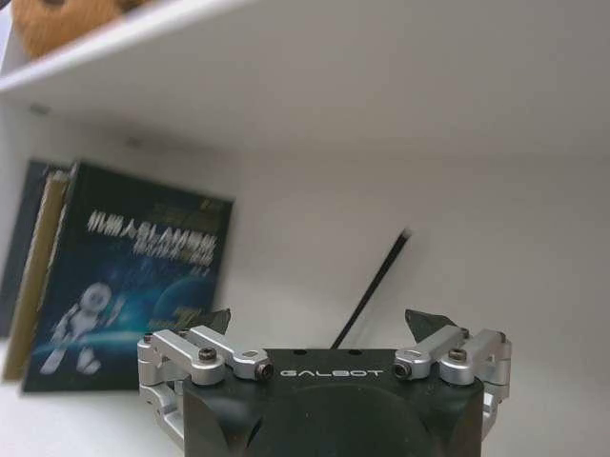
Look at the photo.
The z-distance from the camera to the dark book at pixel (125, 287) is forty-three centimetres.
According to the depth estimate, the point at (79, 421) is thirty-seven centimetres from the camera.
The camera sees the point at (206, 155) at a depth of fifty-five centimetres.
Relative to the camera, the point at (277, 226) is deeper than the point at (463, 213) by thirteen centimetres.
